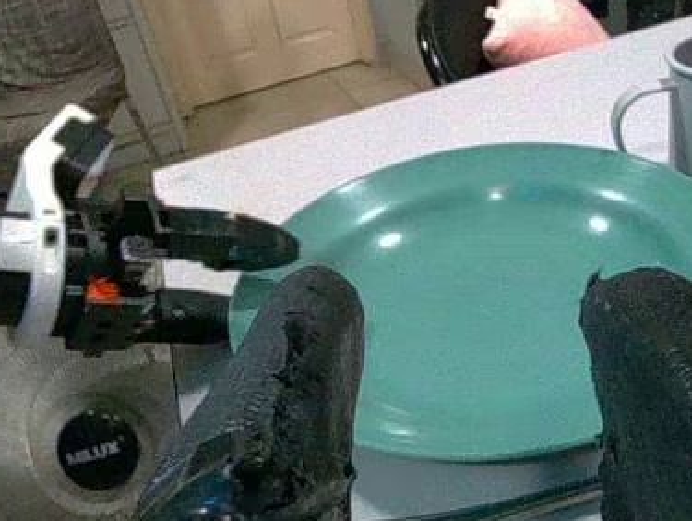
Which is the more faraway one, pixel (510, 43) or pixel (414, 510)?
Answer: The more distant is pixel (510, 43).
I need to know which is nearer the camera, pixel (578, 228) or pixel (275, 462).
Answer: Going with pixel (275, 462).
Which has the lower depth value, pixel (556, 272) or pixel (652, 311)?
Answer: Should be pixel (652, 311).
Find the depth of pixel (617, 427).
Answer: Pixel (617, 427) sits about 0.085 m away.
